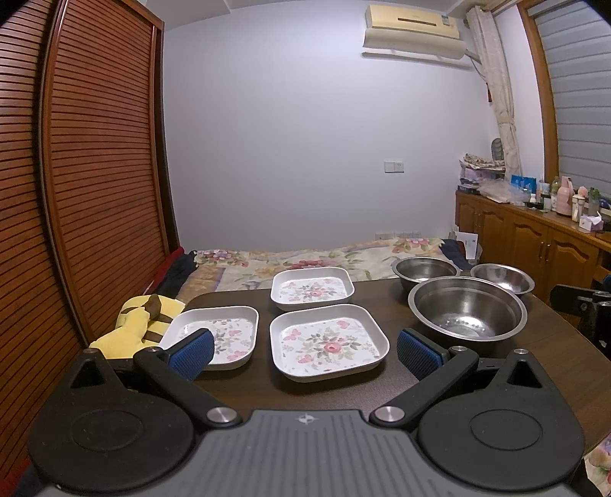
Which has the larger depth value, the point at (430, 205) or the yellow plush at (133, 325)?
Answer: the point at (430, 205)
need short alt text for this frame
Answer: Gripper view of floral trays and metal bowls on a dark desk in a bedroom.
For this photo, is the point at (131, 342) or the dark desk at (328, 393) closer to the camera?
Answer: the dark desk at (328, 393)
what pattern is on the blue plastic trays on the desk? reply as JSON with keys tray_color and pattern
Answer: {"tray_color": "white, not blue", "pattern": "pink flowers with leaves"}
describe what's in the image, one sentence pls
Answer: A black two-jaw gripper with blue pads faces a dark desk holding three white floral trays and three metal bowls, with a bed, a yellow plush, slatted brown doors and a wooden cabinet around it.
